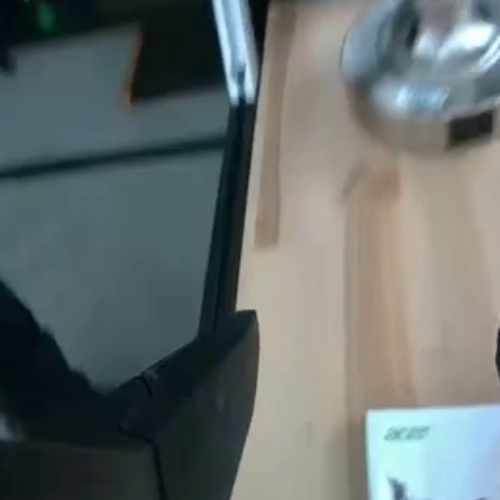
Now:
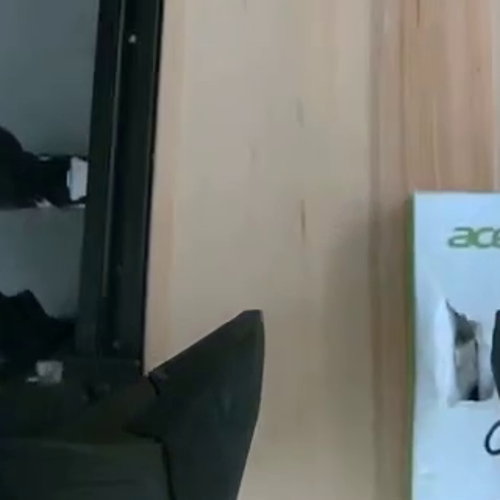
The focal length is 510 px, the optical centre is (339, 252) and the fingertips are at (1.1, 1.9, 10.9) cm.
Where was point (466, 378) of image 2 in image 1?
out of view
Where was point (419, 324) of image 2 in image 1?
[371, 486]
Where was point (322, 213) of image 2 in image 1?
[321, 427]
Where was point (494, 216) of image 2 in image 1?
[408, 422]
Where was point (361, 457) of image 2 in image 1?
out of view
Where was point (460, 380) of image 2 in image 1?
out of view
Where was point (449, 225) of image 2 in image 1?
[385, 428]
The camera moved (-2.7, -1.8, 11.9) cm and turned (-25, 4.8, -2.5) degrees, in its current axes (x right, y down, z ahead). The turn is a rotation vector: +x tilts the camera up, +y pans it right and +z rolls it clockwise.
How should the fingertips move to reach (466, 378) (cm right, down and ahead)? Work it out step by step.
Same point in image 1: out of view, so can't triangulate
Estimated depth: about 11.9 cm
Right of the camera = (x - centre x) * depth / focal length = (466 - 339) * 11.9 / 510 = 3.0 cm
Down from the camera = (y - centre y) * depth / focal length = (378 - 252) * 11.9 / 510 = 2.9 cm
Offset = (right, down, depth) - fingertips = (3.0, 2.9, 11.9) - (1.1, 1.9, 10.9) = (1.9, 1.0, 1.0) cm
Between the fingers? maybe
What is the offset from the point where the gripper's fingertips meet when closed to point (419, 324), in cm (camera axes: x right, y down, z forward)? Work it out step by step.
Same point in image 1: (371, 486)
Lens distortion: small
Without the rotation = (371, 486) rotated by (25, -4.8, 2.5) degrees = (322, 249)
Shift in x = 322 - 419 = -97 px
Pixels from centre = 322 - 339 = -17 px
Depth = (focal length * move right - pixels from centre * move ahead) / shift = (510 * (-2.7) - (-17) * 11.9) / (-97) = (-1377 - (-202.3)) / (-97) = -1174.7 / (-97) = 12.1 cm
Right of the camera = (x - centre x) * depth / focal length = (419 - 339) * 12.1 / 510 = 1.9 cm
Down from the camera = (y - centre y) * depth / focal length = (324 - 252) * 12.1 / 510 = 1.7 cm
Offset = (right, down, depth) - fingertips = (1.9, 1.7, 12.1) - (1.1, 1.9, 10.9) = (0.8, -0.2, 1.2) cm
Between the fingers? maybe
